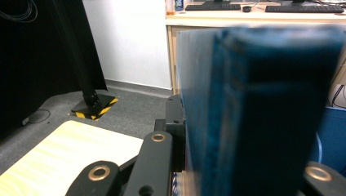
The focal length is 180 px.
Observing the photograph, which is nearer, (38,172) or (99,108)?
(38,172)

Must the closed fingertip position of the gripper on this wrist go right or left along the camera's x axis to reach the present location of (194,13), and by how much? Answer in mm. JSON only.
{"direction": "right", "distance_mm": 163}

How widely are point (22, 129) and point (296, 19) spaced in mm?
2204

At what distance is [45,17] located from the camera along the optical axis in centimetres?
125.7

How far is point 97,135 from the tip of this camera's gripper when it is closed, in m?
0.543

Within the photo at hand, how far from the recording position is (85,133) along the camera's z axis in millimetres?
589

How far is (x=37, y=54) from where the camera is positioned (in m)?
1.346

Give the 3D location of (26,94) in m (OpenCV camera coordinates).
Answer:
(-1.165, -0.033, 1.403)

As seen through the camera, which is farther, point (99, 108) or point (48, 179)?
point (99, 108)

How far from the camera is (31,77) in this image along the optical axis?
1381 millimetres

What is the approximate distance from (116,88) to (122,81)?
0.354 feet

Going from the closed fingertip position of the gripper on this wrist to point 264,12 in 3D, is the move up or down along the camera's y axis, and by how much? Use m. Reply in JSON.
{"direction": "up", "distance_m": 0.613}

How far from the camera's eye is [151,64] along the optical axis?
5.325ft

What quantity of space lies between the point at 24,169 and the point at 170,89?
1325 mm

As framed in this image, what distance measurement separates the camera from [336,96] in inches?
53.29

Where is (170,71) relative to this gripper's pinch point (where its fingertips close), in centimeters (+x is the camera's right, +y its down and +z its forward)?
(-1.9, -25.1, 148.1)

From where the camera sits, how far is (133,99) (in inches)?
68.77

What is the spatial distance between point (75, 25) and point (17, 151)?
40.76 inches

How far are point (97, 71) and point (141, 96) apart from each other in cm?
47.2

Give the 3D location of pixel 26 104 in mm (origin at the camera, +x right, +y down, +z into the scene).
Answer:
(-1190, 46, 1434)

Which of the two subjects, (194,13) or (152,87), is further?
(152,87)

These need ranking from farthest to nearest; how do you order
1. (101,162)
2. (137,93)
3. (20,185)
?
1. (137,93)
2. (20,185)
3. (101,162)

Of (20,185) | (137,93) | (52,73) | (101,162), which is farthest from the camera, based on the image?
(137,93)

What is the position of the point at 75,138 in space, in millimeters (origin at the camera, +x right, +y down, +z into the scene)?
(-315, 130, 574)

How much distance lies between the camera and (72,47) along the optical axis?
134.6cm

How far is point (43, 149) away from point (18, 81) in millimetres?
1118

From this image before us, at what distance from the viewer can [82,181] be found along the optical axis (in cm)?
5.8
